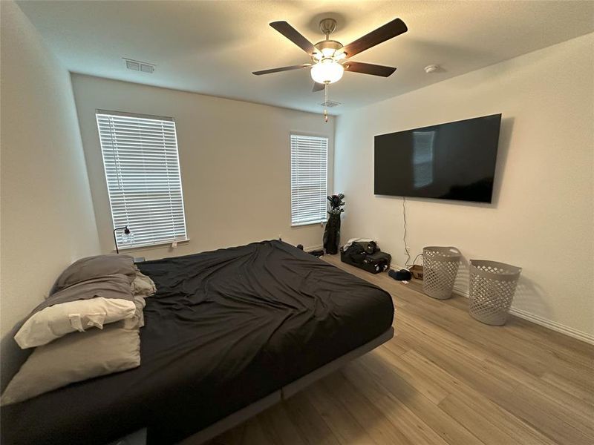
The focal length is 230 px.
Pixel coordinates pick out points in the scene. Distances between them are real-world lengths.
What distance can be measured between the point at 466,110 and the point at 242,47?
2597 millimetres

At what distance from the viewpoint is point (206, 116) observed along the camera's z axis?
10.9 feet

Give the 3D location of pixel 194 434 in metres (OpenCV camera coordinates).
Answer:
(-0.47, 0.98, 1.07)

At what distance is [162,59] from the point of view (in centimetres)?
229

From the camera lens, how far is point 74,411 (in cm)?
88

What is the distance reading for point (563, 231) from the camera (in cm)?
218

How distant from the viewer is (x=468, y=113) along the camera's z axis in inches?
108

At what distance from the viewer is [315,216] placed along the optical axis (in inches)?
187

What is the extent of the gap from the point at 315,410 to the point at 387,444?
0.45m

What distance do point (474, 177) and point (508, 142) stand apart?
450 millimetres

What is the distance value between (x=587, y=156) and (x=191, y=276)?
3.64 m

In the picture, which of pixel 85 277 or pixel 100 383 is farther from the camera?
pixel 85 277

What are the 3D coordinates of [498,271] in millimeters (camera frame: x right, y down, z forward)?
(2216, 543, 2551)

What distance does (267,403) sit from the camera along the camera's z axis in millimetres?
1265

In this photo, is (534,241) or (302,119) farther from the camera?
(302,119)

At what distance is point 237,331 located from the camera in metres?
1.33

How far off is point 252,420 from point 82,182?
282 centimetres

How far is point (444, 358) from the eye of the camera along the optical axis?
1.96 m

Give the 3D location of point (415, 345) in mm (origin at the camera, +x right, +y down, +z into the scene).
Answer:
(1077, 1124, 2109)

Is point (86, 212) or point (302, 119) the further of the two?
point (302, 119)

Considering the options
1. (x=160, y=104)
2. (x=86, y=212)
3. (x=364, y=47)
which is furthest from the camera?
(x=160, y=104)

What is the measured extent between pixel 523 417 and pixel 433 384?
494mm

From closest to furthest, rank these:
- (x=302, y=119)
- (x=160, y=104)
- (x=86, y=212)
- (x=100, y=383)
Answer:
(x=100, y=383) → (x=86, y=212) → (x=160, y=104) → (x=302, y=119)
